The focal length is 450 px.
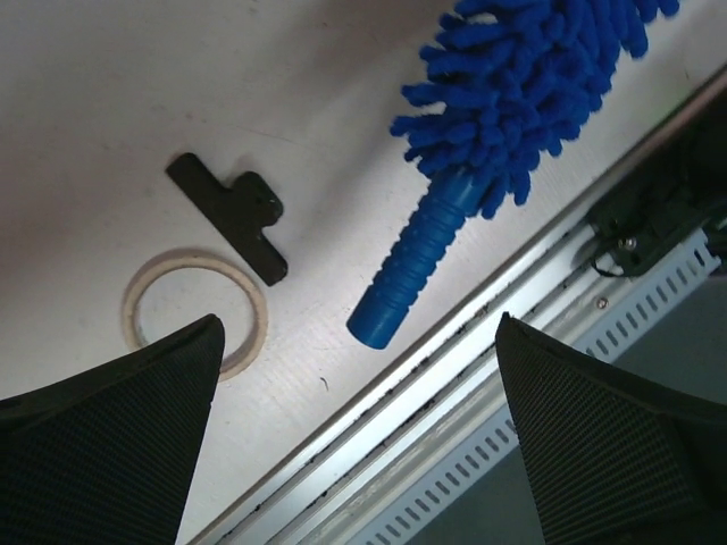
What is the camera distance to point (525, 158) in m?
0.196

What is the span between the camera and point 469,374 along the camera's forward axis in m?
0.355

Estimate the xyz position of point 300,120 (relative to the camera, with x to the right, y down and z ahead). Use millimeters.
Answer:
(-41, -99, 291)

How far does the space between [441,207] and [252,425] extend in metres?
0.224

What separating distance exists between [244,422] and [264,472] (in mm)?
46

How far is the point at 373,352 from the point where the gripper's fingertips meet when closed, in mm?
191

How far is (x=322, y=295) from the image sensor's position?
31.9cm

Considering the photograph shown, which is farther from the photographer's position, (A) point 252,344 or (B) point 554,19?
(A) point 252,344

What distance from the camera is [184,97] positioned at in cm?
27.6

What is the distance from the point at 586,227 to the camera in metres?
0.344

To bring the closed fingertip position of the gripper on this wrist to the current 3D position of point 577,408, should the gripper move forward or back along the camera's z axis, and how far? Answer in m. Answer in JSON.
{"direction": "back", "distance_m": 0.055}

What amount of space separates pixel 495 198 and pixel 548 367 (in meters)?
0.115

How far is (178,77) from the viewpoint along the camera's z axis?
0.273m

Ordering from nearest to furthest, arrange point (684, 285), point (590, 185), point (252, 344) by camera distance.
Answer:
point (252, 344)
point (590, 185)
point (684, 285)

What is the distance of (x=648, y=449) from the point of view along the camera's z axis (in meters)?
0.072

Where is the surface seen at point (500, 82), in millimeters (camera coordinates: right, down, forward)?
(53, -74, 172)

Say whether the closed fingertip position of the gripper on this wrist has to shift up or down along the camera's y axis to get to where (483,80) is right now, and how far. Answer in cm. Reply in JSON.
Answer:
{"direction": "up", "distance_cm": 9.3}

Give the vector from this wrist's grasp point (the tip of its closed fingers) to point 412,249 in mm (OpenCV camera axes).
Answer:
(25, -29, 66)

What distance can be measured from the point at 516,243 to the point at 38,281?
330 millimetres

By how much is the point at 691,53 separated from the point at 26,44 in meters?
0.445

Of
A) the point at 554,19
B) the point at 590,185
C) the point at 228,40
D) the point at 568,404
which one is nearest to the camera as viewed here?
the point at 568,404

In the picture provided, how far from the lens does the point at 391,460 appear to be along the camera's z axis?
1.170ft

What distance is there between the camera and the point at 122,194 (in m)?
0.282

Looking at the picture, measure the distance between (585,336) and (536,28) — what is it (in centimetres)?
27.0

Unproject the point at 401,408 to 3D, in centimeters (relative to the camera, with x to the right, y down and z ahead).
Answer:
(3.0, 10.7, 34.9)

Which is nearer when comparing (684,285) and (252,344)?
(252,344)

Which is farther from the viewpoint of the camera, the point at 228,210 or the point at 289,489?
the point at 289,489
